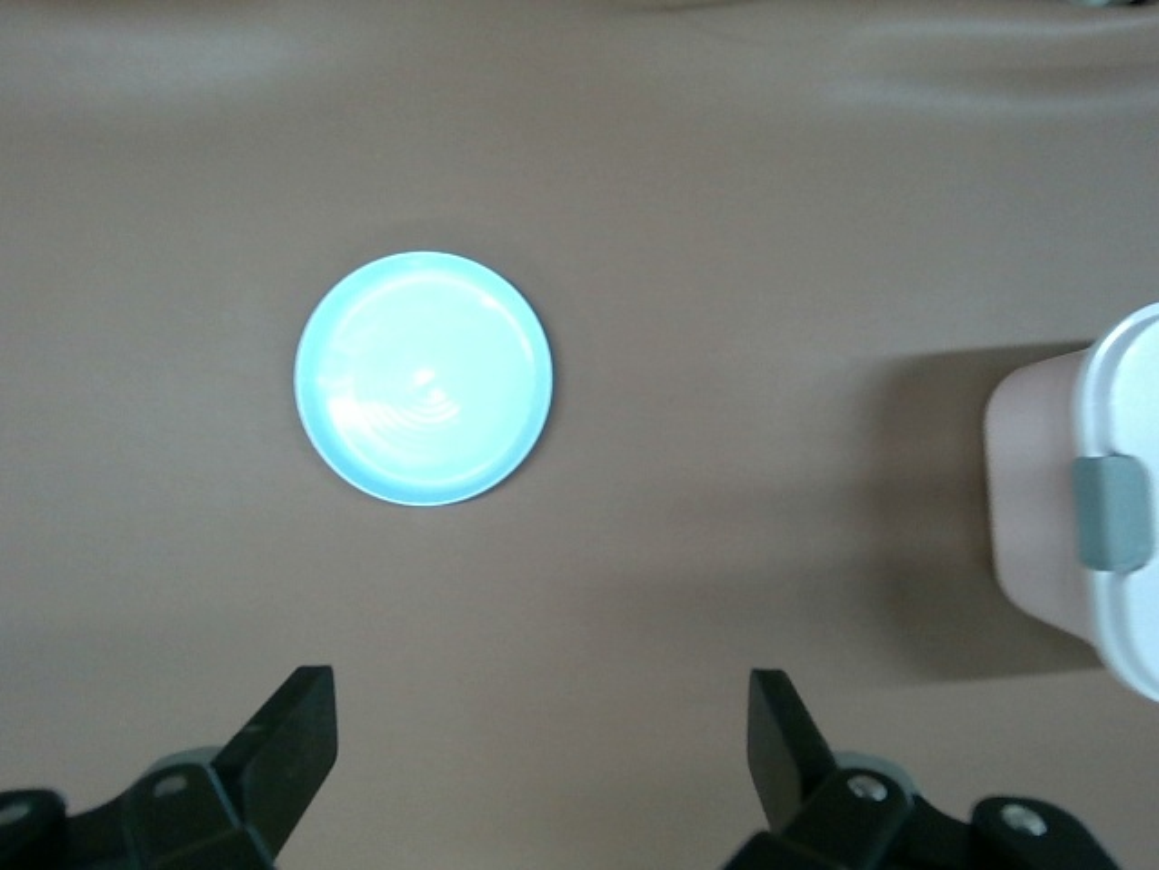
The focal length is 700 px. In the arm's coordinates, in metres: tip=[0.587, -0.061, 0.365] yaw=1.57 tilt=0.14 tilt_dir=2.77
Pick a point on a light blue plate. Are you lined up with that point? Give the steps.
Light blue plate: at (424, 354)
Where the gripper would land: (549, 545)
Error right in the picture ≈ -0.091 m
Error up in the picture ≈ 0.145 m
Picture right, in the arm's axes = (cos(yaw), sin(yaw)) = (cos(1.57), sin(1.57)) = (0.001, 1.000)
Picture up, in the arm's axes = (-sin(yaw), cos(yaw)) = (-1.000, 0.001)
Move = error right * picture right + error up * picture up = -0.091 * (0.001, 1.000) + 0.145 * (-1.000, 0.001) = (-0.145, -0.091) m
Goal = tip + move = (0.587, -0.061) + (-0.145, -0.091) = (0.442, -0.152) m
Distance to move = sqrt((-0.145)^2 + (-0.091)^2) = 0.171 m
Lined up (within 0.02 m)? 0.171 >= 0.02, so no
